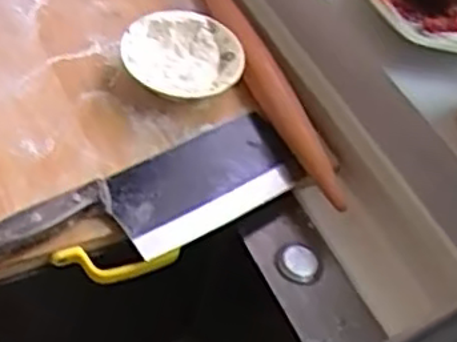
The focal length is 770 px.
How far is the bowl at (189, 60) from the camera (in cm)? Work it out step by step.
Edges: (119, 53), (244, 53)
True size ≈ 11.7 cm
Apparent size = 244 - 119 = 125 px
Distance from the camera = focal length * true size / apparent size = 770 * 11.7 / 125 = 72.1 cm
